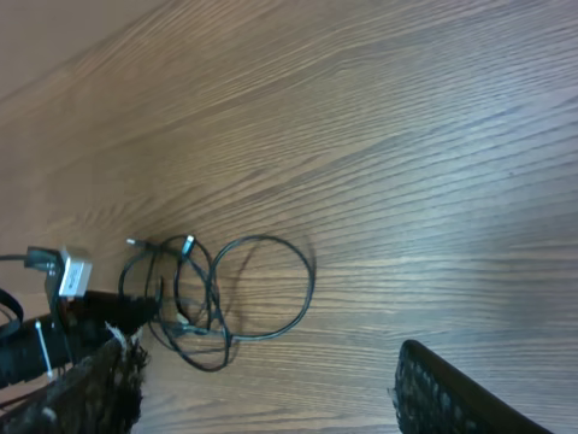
**How far is the spot at 151,324 from the spot at 530,282?
A) 26.1 centimeters
B) 47.4 centimeters**
B

**Between the spot at 526,71 and the spot at 189,265, which is further from where the shot was taken?
A) the spot at 189,265
B) the spot at 526,71**
A

**Any idea how far the spot at 13,168 is from the spot at 442,227?
A) 76.4 centimeters
B) 145.8 centimeters**
A

**So how far away from us is the spot at 442,227 in this picture?
A) 37.4 centimeters
B) 22.7 centimeters**
A

